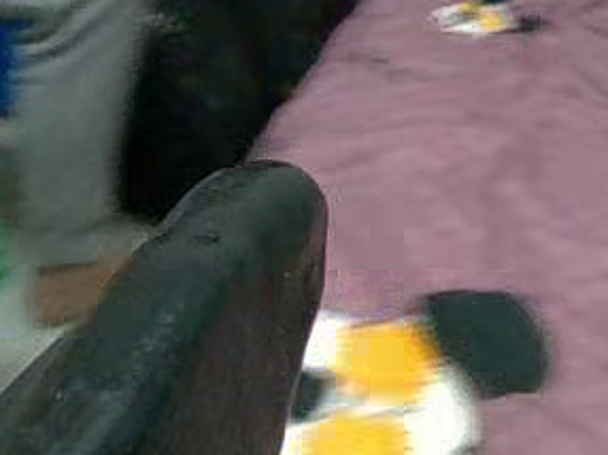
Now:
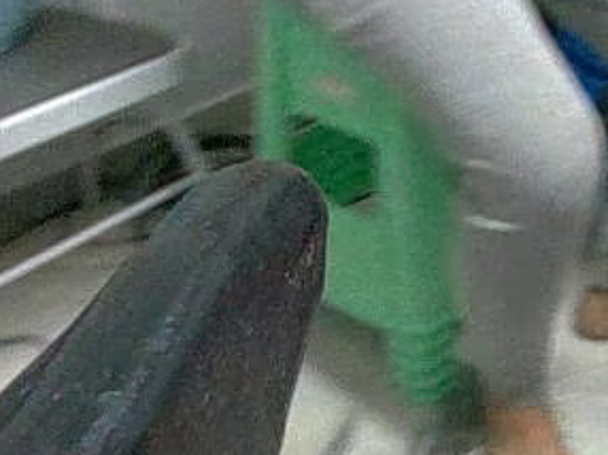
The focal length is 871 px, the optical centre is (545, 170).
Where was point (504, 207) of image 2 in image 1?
out of view
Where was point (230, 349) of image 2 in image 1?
on the gripper
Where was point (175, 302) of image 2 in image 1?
on the gripper
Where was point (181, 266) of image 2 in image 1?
on the gripper
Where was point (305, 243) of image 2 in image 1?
on the gripper
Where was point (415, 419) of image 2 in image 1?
out of view
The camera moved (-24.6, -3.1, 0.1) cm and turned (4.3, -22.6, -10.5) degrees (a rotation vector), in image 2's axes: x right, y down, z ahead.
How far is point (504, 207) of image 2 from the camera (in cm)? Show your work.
Match in image 1: out of view, so can't triangulate
Depth ≈ 75.7 cm
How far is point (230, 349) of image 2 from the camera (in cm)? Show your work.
Match in image 1: it moves with the camera, so can't triangulate
Depth ≈ 7.3 cm
